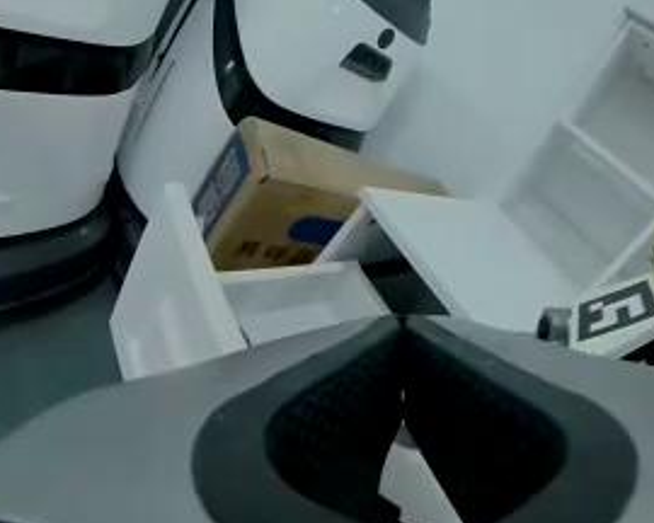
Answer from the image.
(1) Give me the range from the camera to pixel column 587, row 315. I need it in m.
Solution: 0.210m
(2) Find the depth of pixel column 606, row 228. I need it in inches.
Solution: 29.3in
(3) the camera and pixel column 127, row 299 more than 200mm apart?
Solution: yes
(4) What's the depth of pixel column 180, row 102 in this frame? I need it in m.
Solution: 0.777m
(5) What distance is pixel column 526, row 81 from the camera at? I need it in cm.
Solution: 84.8cm
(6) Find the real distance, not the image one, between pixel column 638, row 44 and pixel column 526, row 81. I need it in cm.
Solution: 37.0cm
